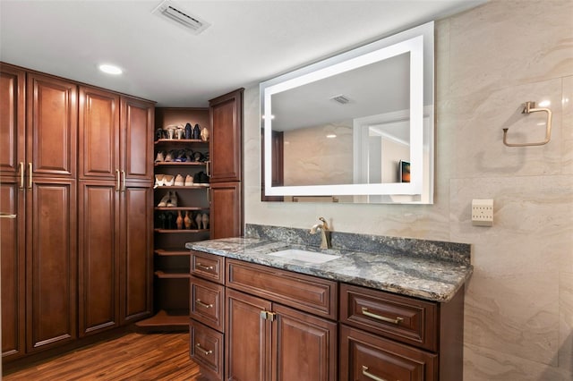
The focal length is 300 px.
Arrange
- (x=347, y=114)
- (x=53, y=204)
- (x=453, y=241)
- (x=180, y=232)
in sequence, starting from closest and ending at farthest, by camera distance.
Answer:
(x=453, y=241)
(x=347, y=114)
(x=53, y=204)
(x=180, y=232)

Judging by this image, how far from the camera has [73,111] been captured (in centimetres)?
254

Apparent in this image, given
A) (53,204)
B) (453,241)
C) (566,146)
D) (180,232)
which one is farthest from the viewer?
(180,232)

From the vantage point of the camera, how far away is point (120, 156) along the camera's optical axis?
2832mm

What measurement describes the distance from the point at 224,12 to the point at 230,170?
1427mm

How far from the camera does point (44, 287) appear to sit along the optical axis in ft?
7.77

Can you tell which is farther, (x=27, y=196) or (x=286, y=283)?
(x=27, y=196)

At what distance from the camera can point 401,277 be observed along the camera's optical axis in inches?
51.9

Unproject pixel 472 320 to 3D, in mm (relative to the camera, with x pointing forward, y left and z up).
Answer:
(1514, -926, -649)

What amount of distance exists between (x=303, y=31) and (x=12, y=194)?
7.71 ft

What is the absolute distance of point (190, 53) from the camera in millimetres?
2027

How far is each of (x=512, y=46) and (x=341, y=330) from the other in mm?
1558

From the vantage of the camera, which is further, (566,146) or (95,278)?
(95,278)

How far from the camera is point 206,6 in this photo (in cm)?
154

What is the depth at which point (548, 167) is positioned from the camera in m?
1.34

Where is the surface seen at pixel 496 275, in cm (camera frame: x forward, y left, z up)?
(146, -101, -41)

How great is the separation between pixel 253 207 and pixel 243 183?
24 centimetres

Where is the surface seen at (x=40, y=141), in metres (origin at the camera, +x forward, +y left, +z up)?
(2.36, 1.91, 0.38)

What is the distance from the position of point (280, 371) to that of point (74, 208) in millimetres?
2129

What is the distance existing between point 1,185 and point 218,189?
1.57 meters

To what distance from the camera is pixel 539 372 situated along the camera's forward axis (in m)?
1.34

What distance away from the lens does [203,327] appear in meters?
2.09

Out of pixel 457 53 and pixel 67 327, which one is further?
pixel 67 327
